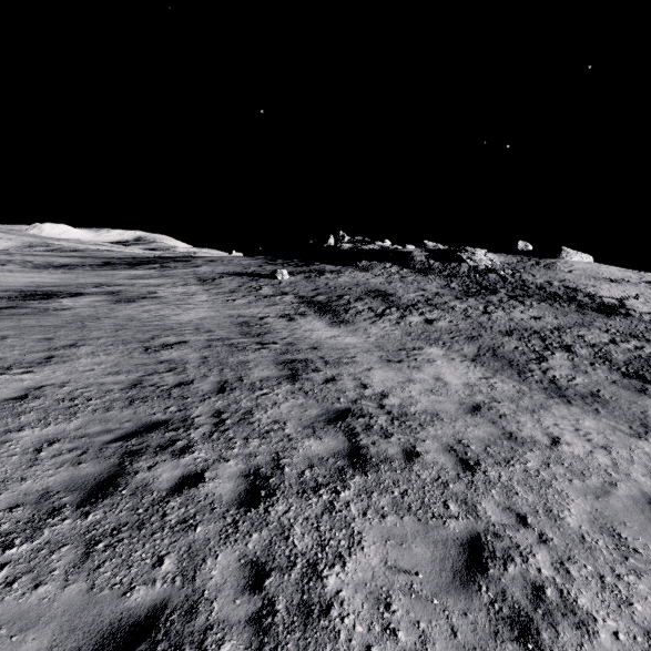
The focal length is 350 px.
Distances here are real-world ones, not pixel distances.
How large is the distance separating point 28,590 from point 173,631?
1.60m

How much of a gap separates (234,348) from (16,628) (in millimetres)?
9748

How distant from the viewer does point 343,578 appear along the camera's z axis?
4134 mm

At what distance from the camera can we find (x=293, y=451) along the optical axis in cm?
656

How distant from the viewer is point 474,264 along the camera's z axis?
154 ft

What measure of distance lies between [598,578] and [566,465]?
10.2 feet

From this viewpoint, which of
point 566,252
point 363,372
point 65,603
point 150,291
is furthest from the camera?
point 566,252

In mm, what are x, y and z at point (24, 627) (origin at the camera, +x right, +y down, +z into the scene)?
(-2749, 2756, 3196)

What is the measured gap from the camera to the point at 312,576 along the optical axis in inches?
161

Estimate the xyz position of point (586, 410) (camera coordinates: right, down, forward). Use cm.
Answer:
(819, 269, 1140)

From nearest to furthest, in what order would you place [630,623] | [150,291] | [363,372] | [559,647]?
1. [559,647]
2. [630,623]
3. [363,372]
4. [150,291]

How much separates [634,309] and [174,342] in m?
33.9

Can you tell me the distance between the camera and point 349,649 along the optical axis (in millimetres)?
3398

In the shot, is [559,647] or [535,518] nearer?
[559,647]

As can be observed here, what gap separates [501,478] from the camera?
6607 mm

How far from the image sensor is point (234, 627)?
11.2 ft

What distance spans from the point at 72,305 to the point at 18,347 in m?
7.89

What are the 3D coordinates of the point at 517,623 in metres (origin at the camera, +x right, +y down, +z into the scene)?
(2.07, 3.22, 3.91)

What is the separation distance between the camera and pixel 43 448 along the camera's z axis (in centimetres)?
580

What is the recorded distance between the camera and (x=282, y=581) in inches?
156

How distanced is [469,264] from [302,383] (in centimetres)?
4287

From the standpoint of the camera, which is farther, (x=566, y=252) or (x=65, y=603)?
(x=566, y=252)

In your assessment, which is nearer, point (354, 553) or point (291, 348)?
point (354, 553)
